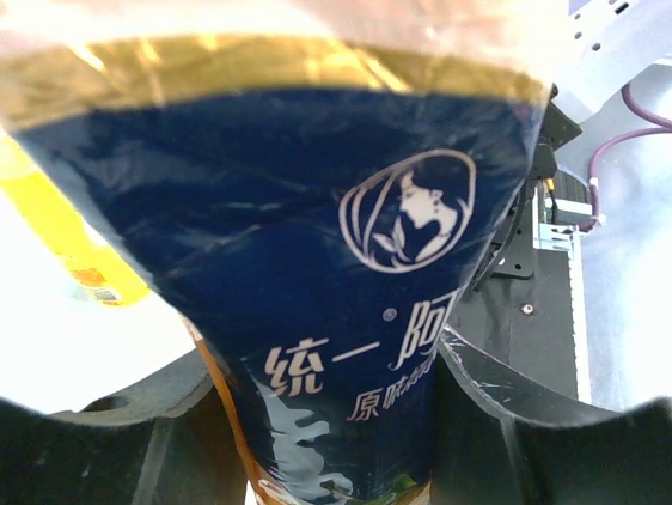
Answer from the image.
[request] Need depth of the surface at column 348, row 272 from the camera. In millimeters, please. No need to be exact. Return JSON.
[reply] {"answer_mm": 66}
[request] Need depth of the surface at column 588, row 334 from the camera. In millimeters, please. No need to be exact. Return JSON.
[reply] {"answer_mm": 409}
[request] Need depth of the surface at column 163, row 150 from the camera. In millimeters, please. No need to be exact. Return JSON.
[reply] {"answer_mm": 51}
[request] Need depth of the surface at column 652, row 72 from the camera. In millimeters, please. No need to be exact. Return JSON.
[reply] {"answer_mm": 584}
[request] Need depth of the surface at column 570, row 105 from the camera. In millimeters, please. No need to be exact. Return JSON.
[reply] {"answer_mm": 349}
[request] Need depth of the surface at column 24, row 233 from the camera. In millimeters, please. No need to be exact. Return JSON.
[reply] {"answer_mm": 467}
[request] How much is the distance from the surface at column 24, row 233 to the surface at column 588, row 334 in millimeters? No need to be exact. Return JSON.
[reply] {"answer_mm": 547}
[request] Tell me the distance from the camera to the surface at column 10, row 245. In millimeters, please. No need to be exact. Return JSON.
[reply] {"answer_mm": 460}
